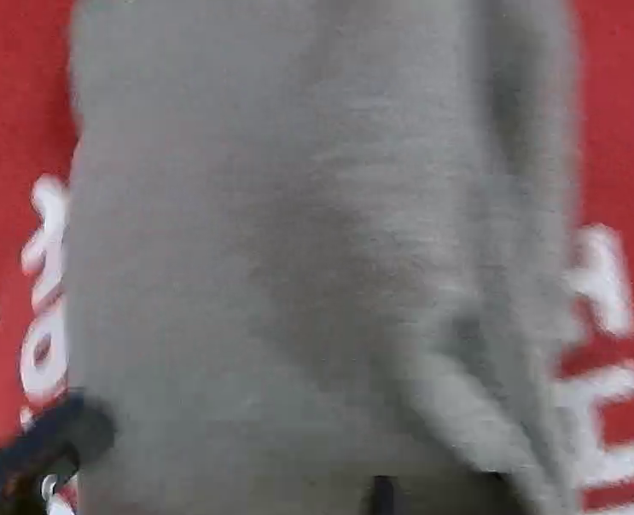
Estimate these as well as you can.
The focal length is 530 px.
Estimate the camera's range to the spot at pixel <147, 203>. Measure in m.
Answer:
about 0.181 metres
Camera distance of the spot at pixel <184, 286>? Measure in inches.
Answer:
about 6.4 inches
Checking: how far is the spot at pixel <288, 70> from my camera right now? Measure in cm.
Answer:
about 16.4 centimetres
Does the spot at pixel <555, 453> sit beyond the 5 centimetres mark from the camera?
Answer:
yes
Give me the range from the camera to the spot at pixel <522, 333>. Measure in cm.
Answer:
about 11.6 centimetres
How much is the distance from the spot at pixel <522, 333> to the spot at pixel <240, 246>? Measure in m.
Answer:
about 0.085 metres
